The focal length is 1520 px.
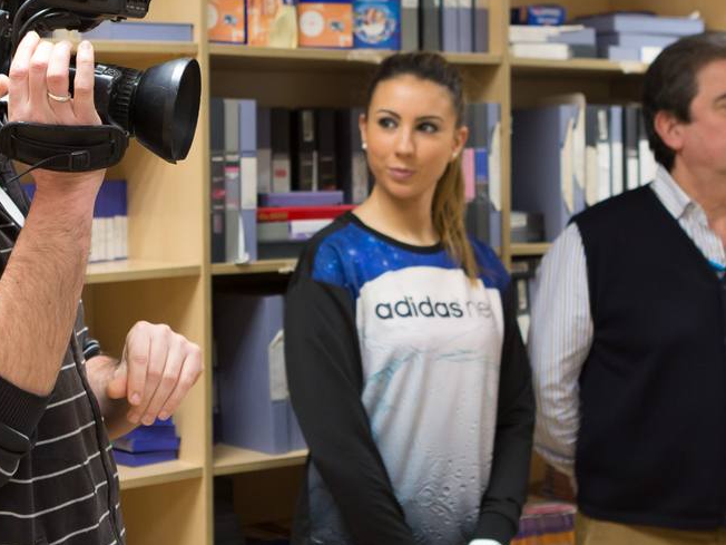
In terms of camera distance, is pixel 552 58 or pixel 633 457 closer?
pixel 633 457

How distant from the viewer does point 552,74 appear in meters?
3.59

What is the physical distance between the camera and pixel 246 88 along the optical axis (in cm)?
310

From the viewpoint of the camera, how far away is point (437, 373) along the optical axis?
2502 millimetres

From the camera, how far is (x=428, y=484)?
2.49 m

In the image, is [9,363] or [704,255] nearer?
[9,363]

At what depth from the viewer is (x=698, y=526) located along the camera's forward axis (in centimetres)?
265

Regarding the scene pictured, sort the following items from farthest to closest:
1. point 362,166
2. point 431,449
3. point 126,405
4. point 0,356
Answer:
point 362,166 → point 431,449 → point 126,405 → point 0,356

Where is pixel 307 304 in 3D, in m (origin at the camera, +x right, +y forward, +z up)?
(-0.09, 2.46, -0.05)

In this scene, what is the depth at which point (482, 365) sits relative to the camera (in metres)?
2.56

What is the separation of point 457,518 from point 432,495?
0.06 meters

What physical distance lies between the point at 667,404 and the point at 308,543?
0.69m

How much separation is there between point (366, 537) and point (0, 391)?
4.11 ft

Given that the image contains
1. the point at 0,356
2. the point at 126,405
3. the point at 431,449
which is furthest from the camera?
the point at 431,449

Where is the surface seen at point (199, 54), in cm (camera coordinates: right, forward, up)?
(-28, 264, 38)

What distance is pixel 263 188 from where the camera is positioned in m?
2.86

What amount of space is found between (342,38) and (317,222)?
35 centimetres

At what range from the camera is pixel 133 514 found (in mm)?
2830

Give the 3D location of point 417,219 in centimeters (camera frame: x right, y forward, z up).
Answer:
(9, 259, 9)

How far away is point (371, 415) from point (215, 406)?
49 centimetres

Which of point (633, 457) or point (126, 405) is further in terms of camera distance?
point (633, 457)

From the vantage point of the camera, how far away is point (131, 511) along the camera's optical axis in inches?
111

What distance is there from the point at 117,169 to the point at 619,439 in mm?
1047
